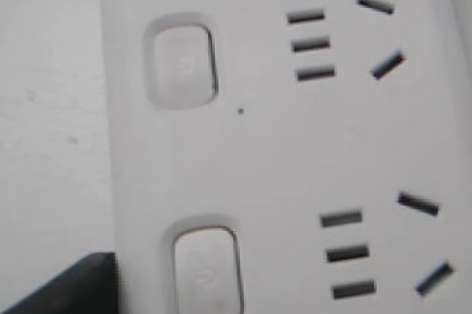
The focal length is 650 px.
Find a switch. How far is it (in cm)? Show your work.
Location: (204, 252)
Edges: (175, 284), (238, 277)
Size in pixels = √((238 − 175)² + (284 − 277)²) = 63 px
Actual size ≈ 1.1 cm
Distance = focal length × actual size ÷ size in pixels = 650 × 1.1 ÷ 63 = 11.3 cm
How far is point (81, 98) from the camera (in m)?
0.152
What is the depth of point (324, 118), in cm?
11.8
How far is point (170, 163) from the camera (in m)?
0.115
